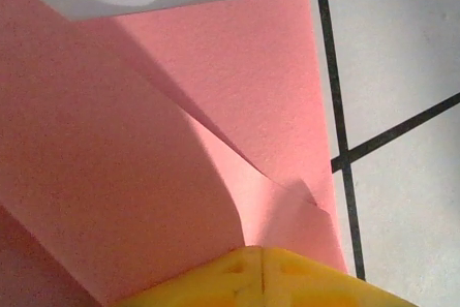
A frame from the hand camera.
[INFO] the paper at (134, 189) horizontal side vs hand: left
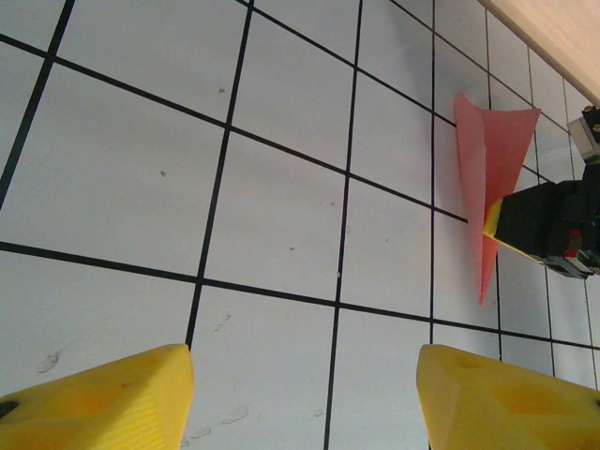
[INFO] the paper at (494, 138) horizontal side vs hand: right
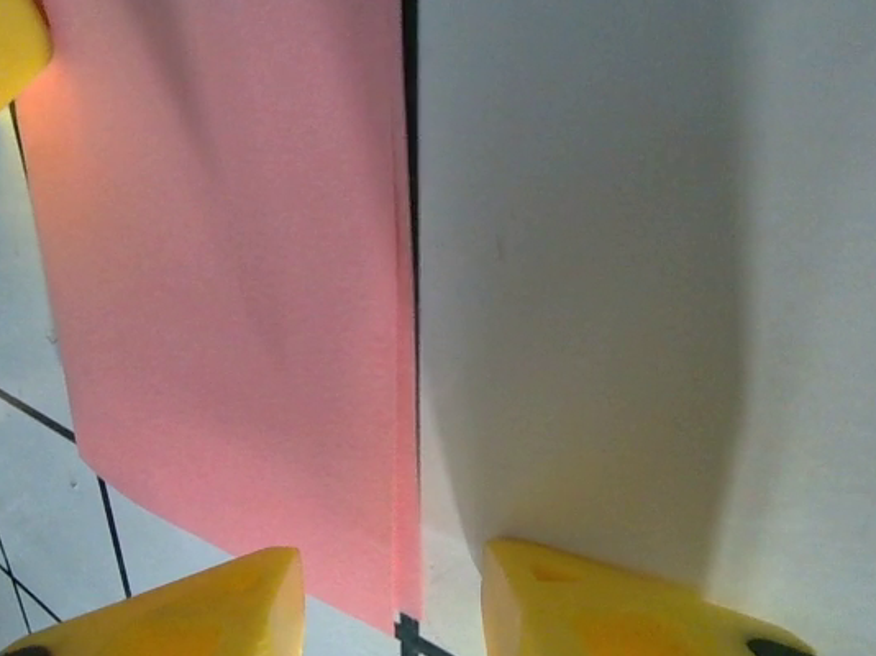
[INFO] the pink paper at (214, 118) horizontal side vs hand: left
